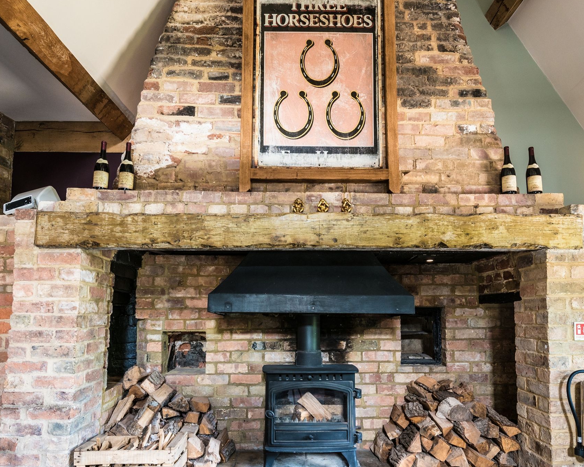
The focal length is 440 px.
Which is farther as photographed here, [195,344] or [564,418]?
[195,344]

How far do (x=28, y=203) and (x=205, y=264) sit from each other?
4.02ft

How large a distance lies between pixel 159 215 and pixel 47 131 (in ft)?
7.94

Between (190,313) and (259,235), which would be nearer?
(259,235)

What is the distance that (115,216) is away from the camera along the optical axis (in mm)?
2601

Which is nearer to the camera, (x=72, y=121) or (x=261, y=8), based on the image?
(x=261, y=8)

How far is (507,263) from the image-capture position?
3.10m

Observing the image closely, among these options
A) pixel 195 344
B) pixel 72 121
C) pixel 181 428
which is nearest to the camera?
pixel 181 428

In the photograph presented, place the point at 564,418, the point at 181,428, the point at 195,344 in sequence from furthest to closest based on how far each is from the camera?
1. the point at 195,344
2. the point at 181,428
3. the point at 564,418

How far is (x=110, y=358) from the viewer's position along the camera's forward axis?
12.6 ft

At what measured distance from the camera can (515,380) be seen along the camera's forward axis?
350 cm

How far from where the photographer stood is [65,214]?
2595mm

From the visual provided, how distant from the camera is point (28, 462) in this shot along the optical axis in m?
2.48

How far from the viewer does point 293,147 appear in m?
2.91

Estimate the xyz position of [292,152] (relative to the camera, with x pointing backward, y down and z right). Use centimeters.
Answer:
(-290, -53, 1)

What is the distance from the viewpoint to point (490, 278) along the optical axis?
3.35 meters

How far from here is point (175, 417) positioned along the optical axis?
3051 millimetres

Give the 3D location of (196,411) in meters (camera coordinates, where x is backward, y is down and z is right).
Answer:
(-3.14, 1.25, -0.67)

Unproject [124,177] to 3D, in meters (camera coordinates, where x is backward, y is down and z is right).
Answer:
(-2.80, -0.35, -1.04)

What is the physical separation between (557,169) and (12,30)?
432 centimetres

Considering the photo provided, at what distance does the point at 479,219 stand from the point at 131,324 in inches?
121

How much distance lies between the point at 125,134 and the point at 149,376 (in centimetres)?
233

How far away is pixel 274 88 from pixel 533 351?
236cm
